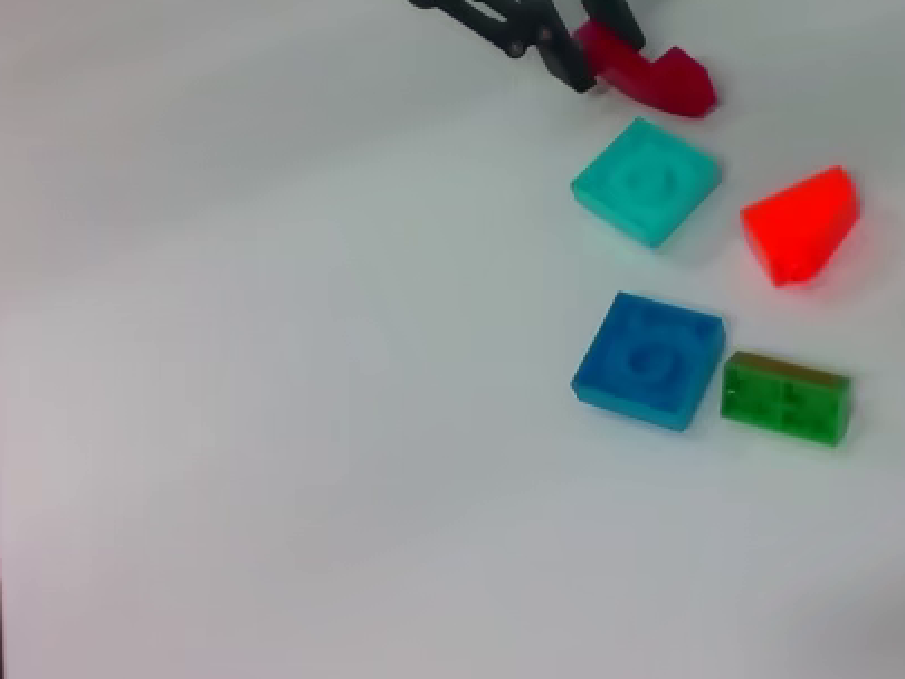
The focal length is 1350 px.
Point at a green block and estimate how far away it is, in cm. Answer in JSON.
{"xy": [772, 394], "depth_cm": 34.4}
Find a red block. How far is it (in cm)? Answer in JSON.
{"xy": [796, 228], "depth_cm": 36.9}
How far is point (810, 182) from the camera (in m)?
0.377
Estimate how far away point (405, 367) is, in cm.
38.7
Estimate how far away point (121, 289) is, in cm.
43.1
